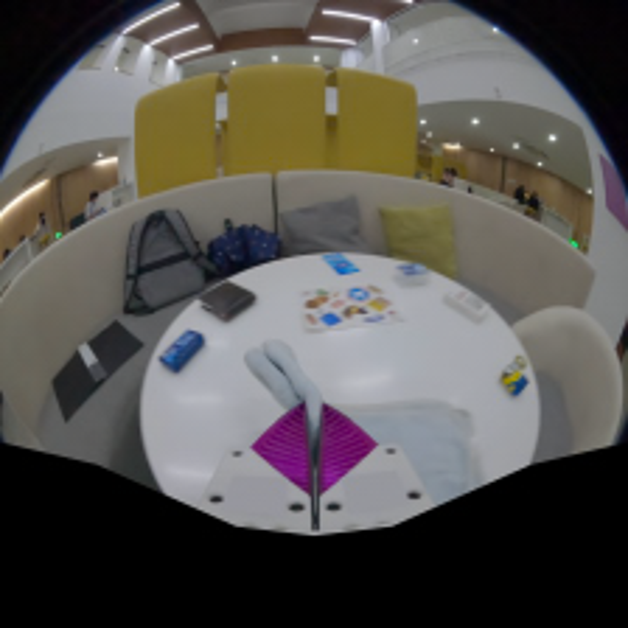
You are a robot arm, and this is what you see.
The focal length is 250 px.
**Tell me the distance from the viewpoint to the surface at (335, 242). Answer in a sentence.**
The range from the camera to the surface at (335, 242) is 1163 mm.

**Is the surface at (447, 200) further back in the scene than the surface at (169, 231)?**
Yes

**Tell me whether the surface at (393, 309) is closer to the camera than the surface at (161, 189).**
Yes

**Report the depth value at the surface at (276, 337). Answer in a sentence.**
As far as I can tell, the surface at (276, 337) is 469 mm from the camera.

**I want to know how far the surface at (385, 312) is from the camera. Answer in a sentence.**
The surface at (385, 312) lies at roughly 529 mm from the camera.

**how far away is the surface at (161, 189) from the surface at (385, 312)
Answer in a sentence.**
The vector from the surface at (385, 312) to the surface at (161, 189) has a length of 1398 mm.

